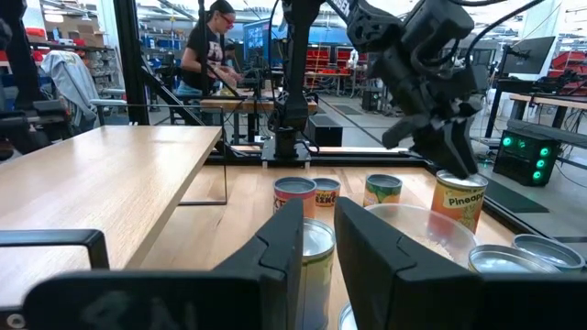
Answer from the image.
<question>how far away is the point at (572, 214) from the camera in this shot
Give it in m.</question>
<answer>About 2.528 metres from the camera.</answer>
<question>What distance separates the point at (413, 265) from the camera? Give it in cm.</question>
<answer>Estimated at 6.1 centimetres.</answer>
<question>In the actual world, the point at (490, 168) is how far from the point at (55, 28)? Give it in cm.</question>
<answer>Looks like 565.5 centimetres.</answer>
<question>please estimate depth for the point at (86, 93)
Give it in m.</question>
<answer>1.997 metres, roughly.</answer>
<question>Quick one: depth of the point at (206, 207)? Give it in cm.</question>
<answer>I'd estimate 54.7 centimetres.</answer>
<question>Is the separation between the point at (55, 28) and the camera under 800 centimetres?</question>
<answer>Yes.</answer>
